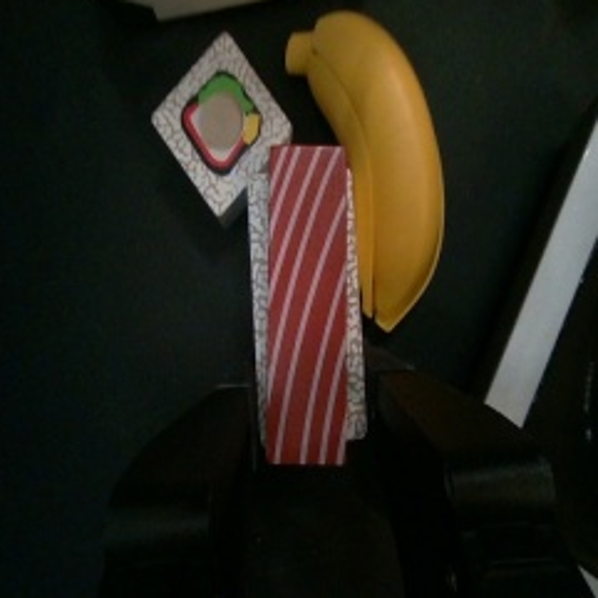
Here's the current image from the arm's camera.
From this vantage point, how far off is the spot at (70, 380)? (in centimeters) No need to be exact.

15 cm.

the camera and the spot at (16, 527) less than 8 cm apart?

no

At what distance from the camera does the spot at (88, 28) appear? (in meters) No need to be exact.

0.15 m.

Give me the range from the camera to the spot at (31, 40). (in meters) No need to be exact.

Estimated at 0.15 m.

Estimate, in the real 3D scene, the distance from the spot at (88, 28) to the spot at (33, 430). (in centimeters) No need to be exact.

Just about 12 cm.

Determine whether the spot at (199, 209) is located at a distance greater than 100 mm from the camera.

yes

